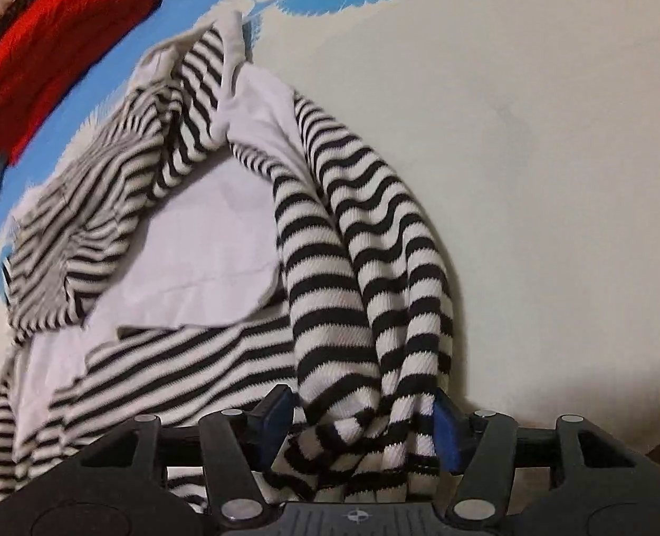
**Point x=373, y=261 — depth, in m? Return JSON.**
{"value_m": 0.160}

**I want to know how far point x=370, y=120 is from the camera. I need it in m. Return JSON.**
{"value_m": 0.255}

**Which one is deeper in the image, point x=618, y=292 or point x=456, y=96? Return JSON.**
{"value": "point x=456, y=96"}

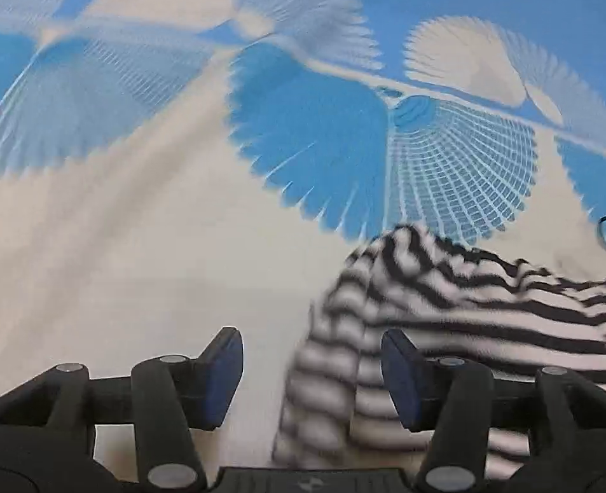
**Point x=151, y=228 — depth, in m? Return JSON.**
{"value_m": 0.250}

**I want to know how far point x=112, y=105 is from the camera. I need it in m. Return JSON.**
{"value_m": 0.282}

**Which one is deeper in the image, point x=404, y=171 or point x=530, y=39? Return JSON.**
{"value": "point x=530, y=39"}

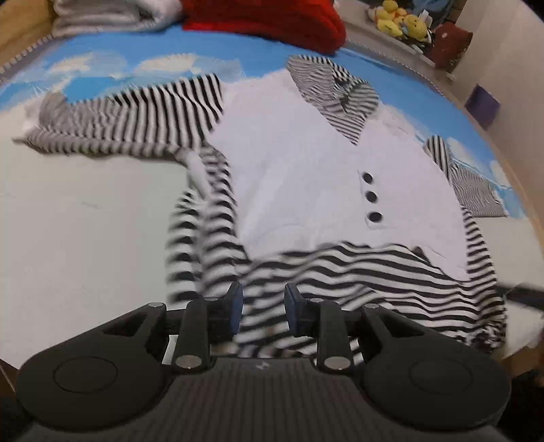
**Point x=254, y=181 — depth, in m? Return JSON.**
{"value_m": 0.303}

**I want to know how far point x=196, y=367 is from the camera. I need it in m. Return JSON.**
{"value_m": 0.057}

**Which one is deeper in the image, point x=172, y=21 or point x=364, y=111? Return JSON.**
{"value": "point x=172, y=21"}

